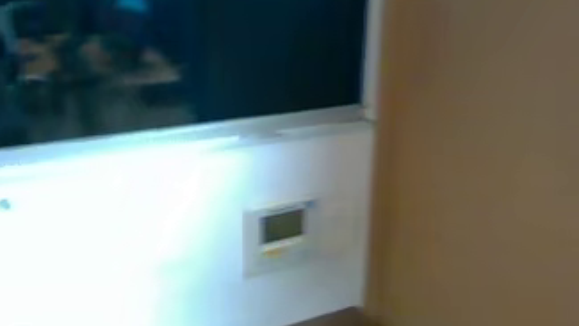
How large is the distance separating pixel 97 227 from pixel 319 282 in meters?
0.426

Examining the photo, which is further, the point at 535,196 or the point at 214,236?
the point at 214,236

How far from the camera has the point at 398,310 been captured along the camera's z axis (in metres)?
1.056

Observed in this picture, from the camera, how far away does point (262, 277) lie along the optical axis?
1.020m

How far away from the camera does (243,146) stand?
913mm

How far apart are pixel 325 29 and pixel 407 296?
1.604 ft

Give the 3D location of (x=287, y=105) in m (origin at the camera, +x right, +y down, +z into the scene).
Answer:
(-0.001, -0.096, 0.971)

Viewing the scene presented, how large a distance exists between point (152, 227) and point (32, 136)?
0.700ft

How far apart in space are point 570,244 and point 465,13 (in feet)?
1.120

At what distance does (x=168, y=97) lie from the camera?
0.874m

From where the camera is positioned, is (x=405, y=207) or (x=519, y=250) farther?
(x=405, y=207)

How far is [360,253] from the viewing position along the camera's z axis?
43.57 inches

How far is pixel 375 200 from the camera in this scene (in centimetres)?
106.5

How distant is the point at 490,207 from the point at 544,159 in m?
0.124

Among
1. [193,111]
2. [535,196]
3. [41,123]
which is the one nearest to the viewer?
[535,196]

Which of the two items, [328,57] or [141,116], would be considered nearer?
[141,116]

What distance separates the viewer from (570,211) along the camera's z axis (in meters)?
0.676

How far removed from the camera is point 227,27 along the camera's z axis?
0.878m

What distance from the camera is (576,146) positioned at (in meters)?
0.658

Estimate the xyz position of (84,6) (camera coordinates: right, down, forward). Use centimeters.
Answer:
(-27.2, -20.9, 78.1)

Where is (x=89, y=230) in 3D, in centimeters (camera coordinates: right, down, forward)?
(-28.7, 9.8, 85.6)

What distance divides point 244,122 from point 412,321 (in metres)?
0.458

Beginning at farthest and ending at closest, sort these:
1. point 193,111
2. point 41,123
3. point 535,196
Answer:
point 193,111, point 41,123, point 535,196
